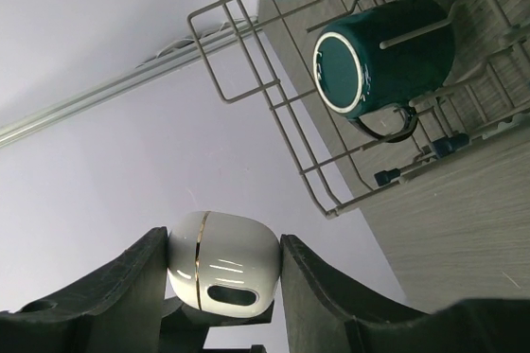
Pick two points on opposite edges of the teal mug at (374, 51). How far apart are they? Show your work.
Real size ≈ 10.9 cm
Edges: (330, 24), (436, 89)
Apparent size = √((436 - 330)² + (89 - 24)²) = 124 px
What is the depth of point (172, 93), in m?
0.85
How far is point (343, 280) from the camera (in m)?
0.09
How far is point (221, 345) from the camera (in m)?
0.76
